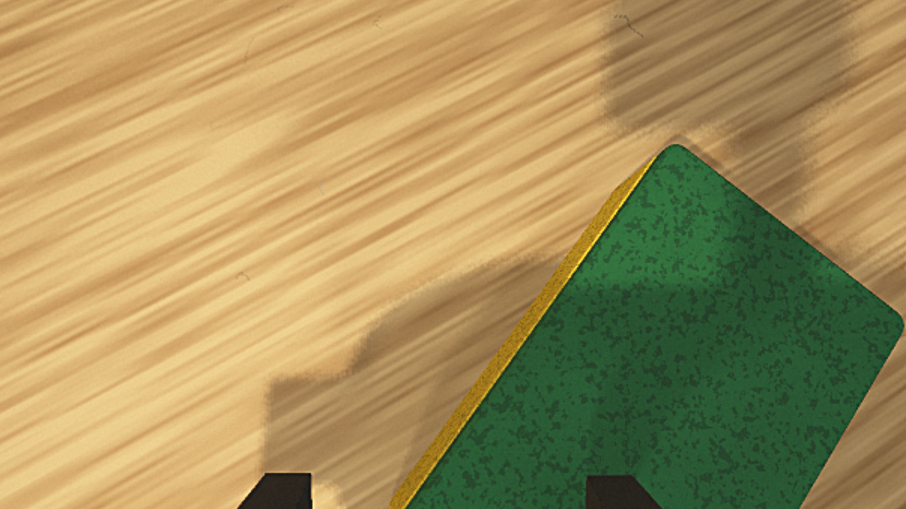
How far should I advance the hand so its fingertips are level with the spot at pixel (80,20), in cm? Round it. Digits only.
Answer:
6
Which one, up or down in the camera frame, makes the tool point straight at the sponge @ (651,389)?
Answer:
up
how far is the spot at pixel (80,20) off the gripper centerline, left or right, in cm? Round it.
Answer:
left 9
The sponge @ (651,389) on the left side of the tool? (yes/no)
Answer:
No.
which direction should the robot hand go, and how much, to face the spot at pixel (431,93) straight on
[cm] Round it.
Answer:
left 0, up 9
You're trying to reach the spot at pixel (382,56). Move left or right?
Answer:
left
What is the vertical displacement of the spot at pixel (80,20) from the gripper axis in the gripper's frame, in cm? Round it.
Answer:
up 10
